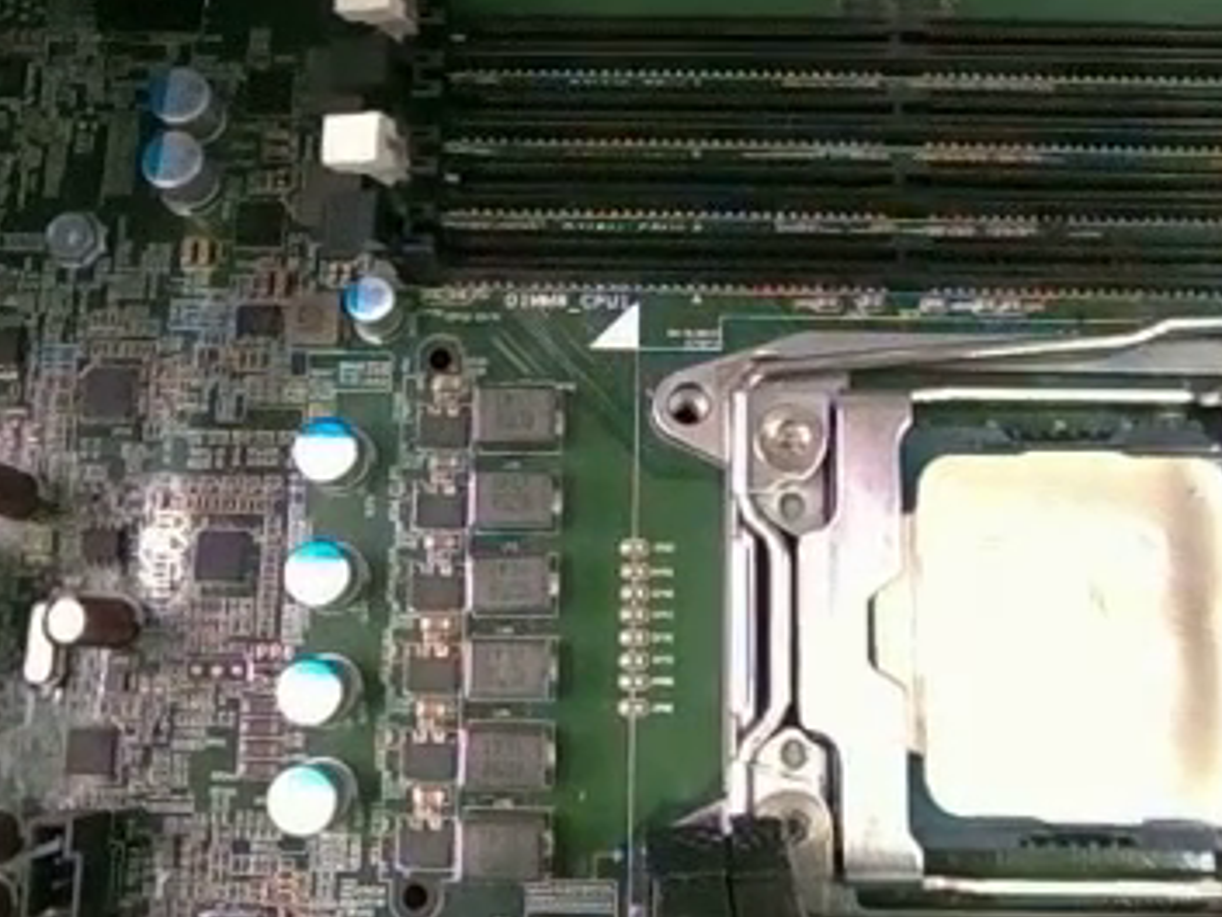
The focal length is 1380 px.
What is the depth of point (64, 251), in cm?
18.1
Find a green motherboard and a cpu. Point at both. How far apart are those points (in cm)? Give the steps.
Green motherboard: pixel (539, 547), depth ≈ 17.1 cm
Cpu: pixel (1081, 668), depth ≈ 16.2 cm
Difference across the image ≈ 6.6 cm
Depth difference = 17.1 − 16.2 = 0.9 cm
Distance = √(difference across the image² + depth difference²) = √(6.6² + 0.9²) = 6.7 cm
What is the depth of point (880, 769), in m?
0.161
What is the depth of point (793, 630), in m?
0.166
